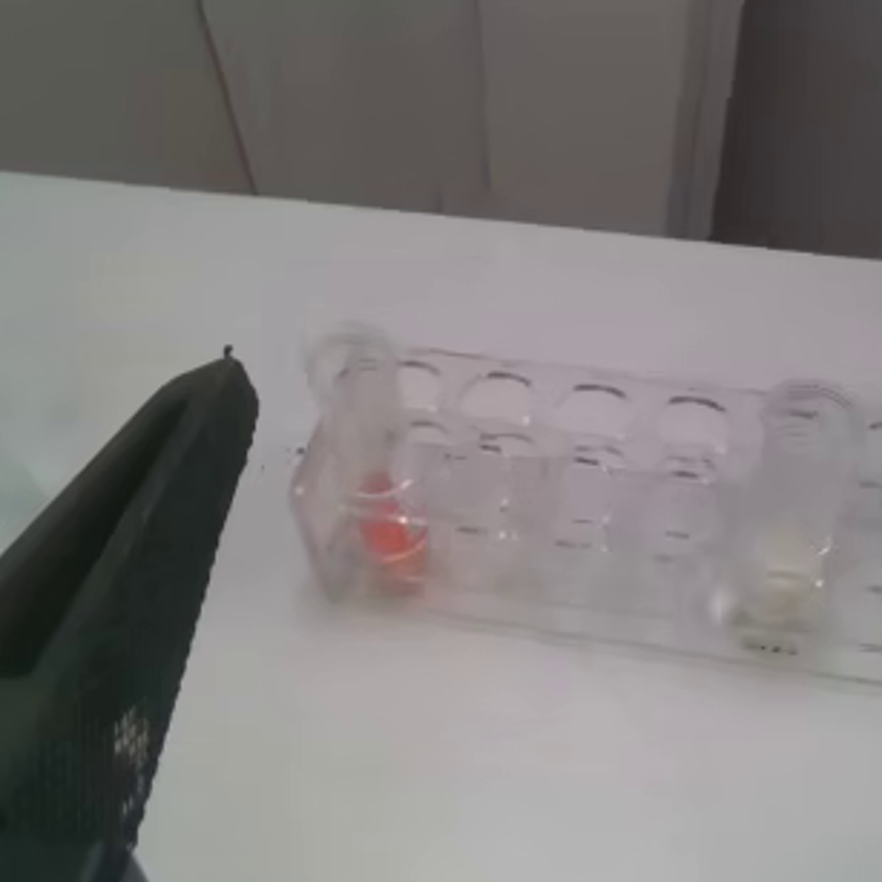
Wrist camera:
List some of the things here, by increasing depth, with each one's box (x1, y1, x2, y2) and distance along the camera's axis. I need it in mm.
clear test tube: [727, 382, 862, 632], 335 mm
clear test tube: [307, 325, 428, 592], 348 mm

